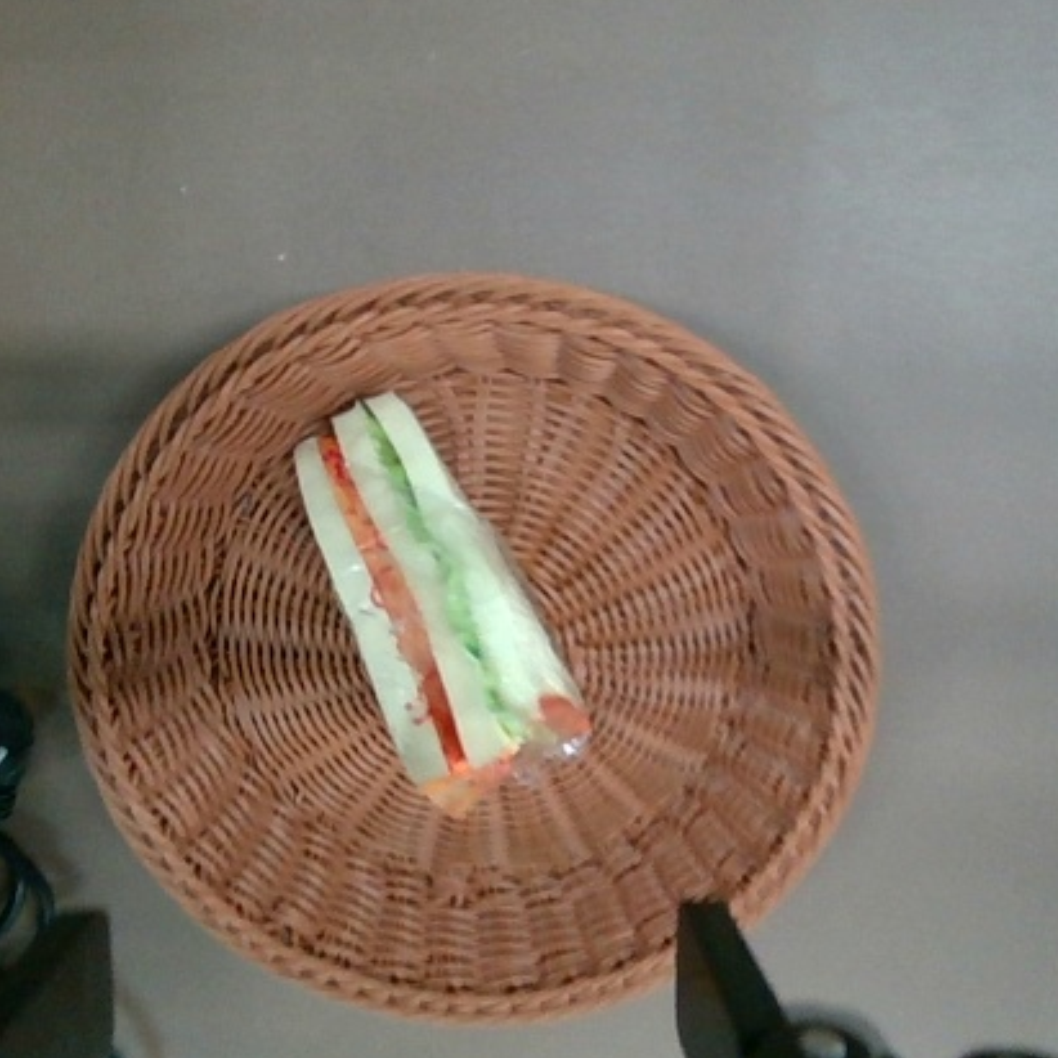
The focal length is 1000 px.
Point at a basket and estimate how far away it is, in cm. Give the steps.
Position in the image: (220, 850)
Endpoints: (73, 648), (876, 648)
Apparent size = 876 − 73 = 803 px
Real size ≈ 28.9 cm
Distance = focal length × real size / apparent size = 1000 × 28.9 / 803 = 36.0 cm
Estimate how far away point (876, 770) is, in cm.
42.9
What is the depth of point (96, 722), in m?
0.36
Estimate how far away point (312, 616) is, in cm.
39.2
